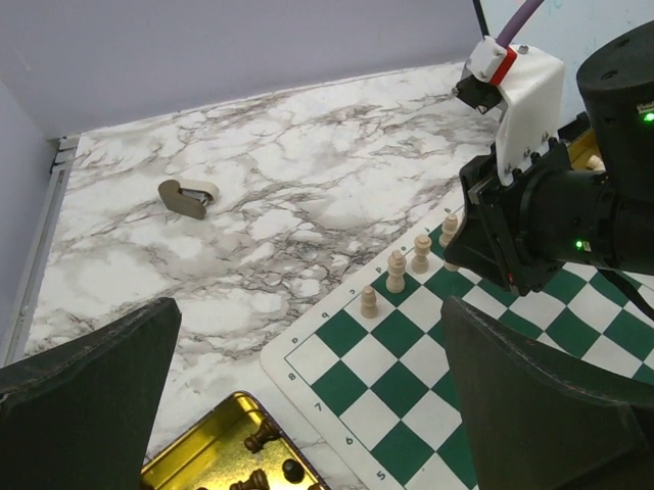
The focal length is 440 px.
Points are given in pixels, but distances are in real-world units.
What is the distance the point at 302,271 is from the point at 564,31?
403 millimetres

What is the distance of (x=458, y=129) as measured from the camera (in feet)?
1.890

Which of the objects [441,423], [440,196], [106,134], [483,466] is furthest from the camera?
[106,134]

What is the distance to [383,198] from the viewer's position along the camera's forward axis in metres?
0.515

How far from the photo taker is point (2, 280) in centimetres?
50.5

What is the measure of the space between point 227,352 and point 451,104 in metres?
0.441

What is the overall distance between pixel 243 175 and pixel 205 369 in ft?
0.838

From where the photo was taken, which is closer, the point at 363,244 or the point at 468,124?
the point at 363,244

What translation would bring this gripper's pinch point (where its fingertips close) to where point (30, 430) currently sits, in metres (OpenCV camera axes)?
(-0.044, 0.011, -0.075)

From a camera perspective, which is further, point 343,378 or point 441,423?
point 343,378

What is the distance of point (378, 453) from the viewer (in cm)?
34.8

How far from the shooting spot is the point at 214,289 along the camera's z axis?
0.461 metres

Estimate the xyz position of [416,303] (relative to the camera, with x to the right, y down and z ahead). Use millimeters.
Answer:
(87, 57, 427)

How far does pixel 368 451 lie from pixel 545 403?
305mm

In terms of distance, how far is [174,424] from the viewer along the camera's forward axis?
14.94 inches

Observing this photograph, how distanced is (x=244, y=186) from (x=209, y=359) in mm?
226

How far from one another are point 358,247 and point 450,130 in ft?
0.734

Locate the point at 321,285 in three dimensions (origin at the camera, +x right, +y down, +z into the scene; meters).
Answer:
(-0.005, 0.041, 0.451)

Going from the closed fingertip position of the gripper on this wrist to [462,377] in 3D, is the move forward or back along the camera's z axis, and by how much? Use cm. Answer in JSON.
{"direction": "back", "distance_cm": 2.5}

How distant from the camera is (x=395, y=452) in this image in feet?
1.139

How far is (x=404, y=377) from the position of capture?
0.384m

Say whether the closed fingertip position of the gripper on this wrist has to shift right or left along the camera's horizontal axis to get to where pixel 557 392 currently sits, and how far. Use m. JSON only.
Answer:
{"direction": "right", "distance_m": 0.046}

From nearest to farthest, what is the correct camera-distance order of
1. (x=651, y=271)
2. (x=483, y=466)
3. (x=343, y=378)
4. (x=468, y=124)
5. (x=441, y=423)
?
1. (x=483, y=466)
2. (x=651, y=271)
3. (x=441, y=423)
4. (x=343, y=378)
5. (x=468, y=124)

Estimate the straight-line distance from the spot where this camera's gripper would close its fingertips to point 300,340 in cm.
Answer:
27.6

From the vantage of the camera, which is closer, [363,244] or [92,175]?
[363,244]

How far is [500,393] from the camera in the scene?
0.321 feet

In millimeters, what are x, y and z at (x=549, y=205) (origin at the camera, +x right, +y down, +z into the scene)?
(131, -23, 259)
